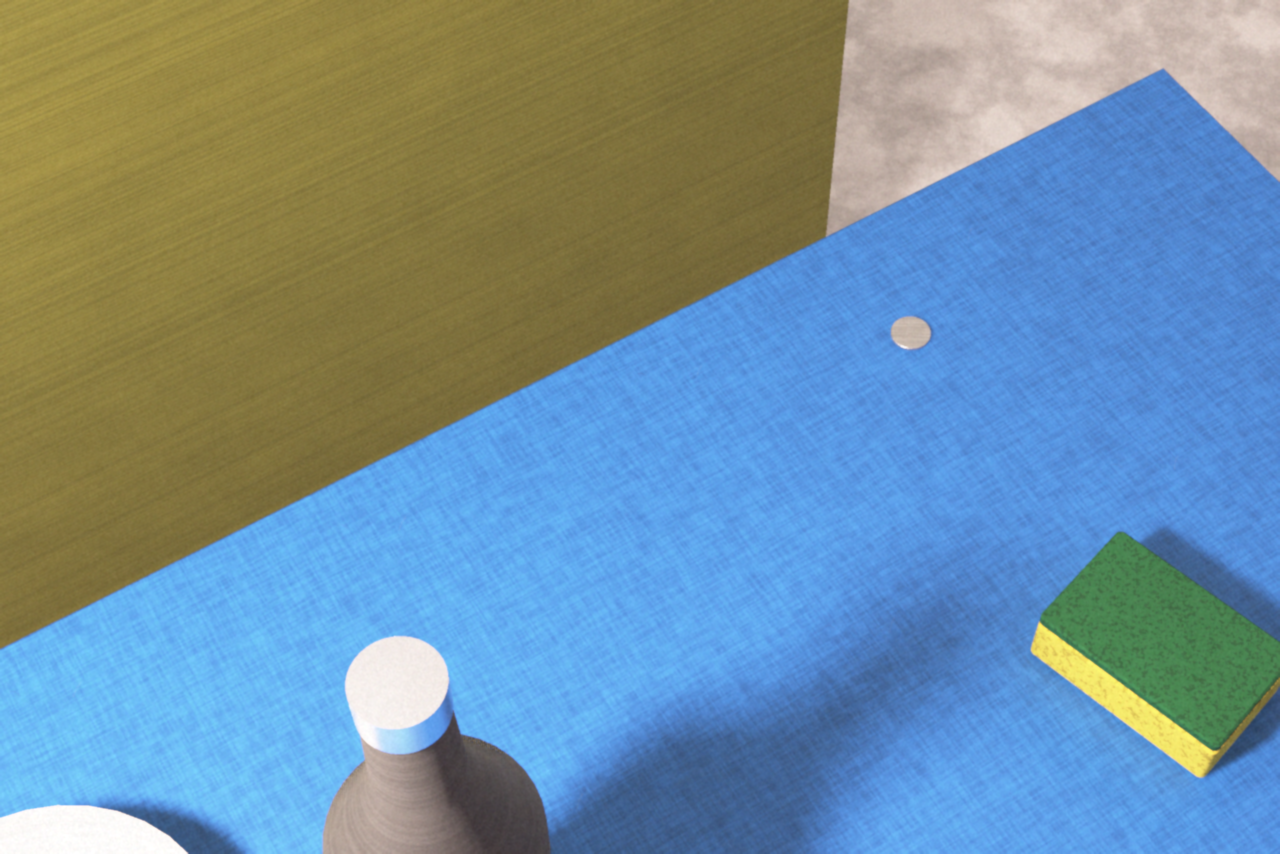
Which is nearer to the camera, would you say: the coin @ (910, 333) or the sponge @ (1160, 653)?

the sponge

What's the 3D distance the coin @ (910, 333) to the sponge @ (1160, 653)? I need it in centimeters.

approx. 21.9 centimetres

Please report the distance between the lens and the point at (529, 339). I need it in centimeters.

approx. 154.9 centimetres

